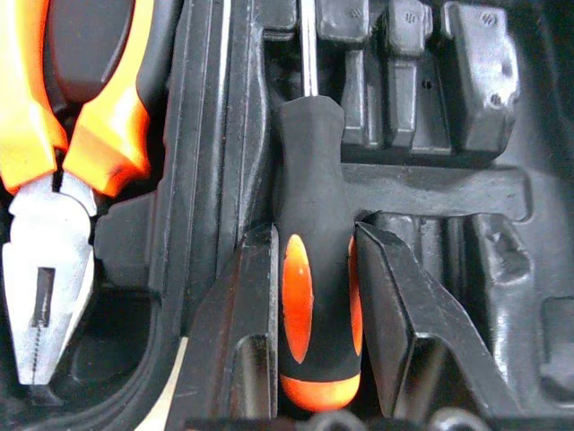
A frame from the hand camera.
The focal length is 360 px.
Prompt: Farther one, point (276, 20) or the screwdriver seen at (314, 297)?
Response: point (276, 20)

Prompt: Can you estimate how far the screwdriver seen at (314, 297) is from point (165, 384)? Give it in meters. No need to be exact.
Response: 0.04 meters

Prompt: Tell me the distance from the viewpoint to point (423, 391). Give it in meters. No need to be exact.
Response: 0.06 meters

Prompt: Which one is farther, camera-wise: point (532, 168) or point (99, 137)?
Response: point (532, 168)

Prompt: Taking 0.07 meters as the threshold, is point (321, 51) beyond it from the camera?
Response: yes

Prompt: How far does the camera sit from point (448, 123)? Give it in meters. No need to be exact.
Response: 0.11 meters

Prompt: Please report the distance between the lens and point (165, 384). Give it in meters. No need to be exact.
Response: 0.08 meters

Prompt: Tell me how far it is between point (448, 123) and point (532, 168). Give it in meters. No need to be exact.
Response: 0.04 meters

